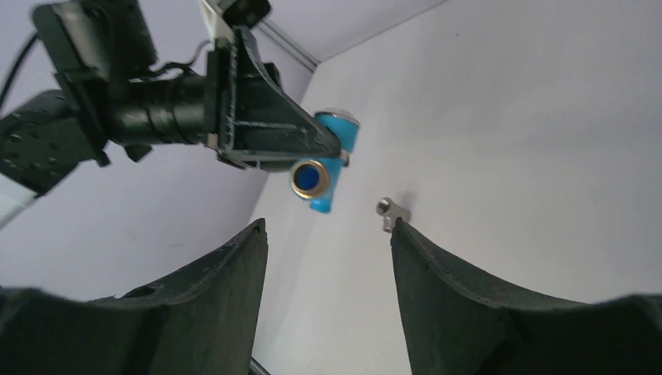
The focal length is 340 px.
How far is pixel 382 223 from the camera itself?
18.99 inches

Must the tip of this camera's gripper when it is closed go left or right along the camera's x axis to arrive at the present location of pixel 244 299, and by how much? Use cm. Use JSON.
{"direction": "left", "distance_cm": 2.7}

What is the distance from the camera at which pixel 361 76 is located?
72.6 centimetres

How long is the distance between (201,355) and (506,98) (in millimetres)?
448

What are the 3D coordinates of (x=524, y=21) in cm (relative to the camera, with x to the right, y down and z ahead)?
(25.8, -22.5, 45.1)

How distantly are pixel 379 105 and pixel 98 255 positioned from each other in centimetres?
64.4

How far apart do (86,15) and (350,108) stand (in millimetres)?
512

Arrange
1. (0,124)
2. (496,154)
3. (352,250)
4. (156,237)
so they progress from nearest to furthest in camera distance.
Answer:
(0,124) < (496,154) < (352,250) < (156,237)

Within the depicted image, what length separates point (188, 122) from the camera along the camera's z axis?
263mm

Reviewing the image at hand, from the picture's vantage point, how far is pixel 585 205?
0.302m

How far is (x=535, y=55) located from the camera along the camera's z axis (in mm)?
414

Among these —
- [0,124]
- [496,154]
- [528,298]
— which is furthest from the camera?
[496,154]

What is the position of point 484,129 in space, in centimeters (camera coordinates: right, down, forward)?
(19.0, -7.4, 42.3)

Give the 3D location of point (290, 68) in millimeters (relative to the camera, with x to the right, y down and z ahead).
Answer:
(-123, -336, 947)

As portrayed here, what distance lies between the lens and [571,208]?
1.016 ft

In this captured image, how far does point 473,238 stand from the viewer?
0.369m

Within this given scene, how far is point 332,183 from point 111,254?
2.169ft

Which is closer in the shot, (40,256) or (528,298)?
(528,298)

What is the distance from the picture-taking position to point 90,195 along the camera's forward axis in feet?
2.224

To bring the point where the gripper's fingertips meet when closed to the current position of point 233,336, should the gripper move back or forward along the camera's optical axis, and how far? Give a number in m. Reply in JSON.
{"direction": "back", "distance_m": 0.054}

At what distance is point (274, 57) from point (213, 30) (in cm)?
70.8

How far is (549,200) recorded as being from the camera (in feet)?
1.072

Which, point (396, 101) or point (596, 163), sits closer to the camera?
point (596, 163)

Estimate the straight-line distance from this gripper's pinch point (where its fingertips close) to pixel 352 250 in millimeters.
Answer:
363

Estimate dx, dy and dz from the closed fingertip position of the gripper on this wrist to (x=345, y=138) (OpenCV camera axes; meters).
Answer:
(0.010, -0.054, 0.104)

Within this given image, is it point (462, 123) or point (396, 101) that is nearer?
point (462, 123)

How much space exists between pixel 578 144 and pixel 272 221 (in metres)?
0.563
